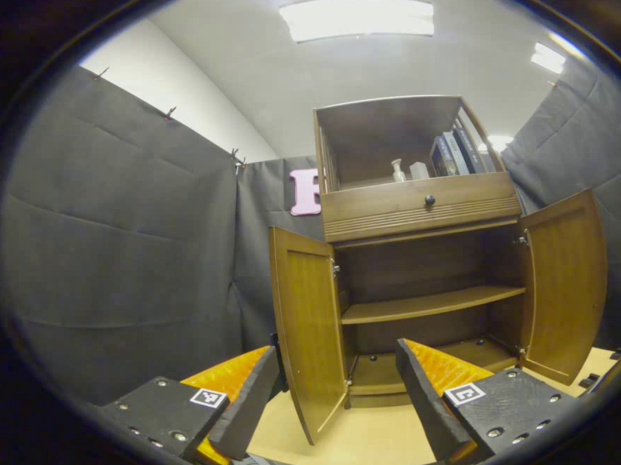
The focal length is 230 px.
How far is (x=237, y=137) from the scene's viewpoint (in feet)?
7.733

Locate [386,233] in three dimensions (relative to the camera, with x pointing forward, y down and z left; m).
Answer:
(0.559, 0.004, -0.197)

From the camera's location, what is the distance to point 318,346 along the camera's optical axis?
15.77 inches

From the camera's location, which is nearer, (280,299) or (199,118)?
(280,299)

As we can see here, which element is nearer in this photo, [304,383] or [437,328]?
[304,383]

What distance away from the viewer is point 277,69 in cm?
188.7

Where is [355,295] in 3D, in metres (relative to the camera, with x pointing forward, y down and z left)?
(0.865, 0.292, -0.181)

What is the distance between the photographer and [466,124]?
26.59 inches

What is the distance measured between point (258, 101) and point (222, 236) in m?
2.284

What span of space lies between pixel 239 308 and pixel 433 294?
1.020m

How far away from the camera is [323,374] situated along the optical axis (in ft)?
1.262

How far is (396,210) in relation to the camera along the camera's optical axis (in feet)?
1.856

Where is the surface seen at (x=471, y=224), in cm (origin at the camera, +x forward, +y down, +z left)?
(49.4, -2.6, -43.0)

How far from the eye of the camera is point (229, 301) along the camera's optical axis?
1119mm

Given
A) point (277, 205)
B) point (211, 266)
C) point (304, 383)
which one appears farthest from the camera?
point (277, 205)

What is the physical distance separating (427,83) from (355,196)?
2.491 metres

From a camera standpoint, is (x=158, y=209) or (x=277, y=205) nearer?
(x=158, y=209)

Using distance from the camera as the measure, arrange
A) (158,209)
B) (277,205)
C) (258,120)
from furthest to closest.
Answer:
(258,120), (277,205), (158,209)

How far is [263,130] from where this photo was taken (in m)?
2.987

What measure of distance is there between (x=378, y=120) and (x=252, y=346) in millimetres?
1479

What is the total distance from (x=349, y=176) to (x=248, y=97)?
234.5 centimetres

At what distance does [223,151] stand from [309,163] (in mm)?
632

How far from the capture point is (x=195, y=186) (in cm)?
110.4
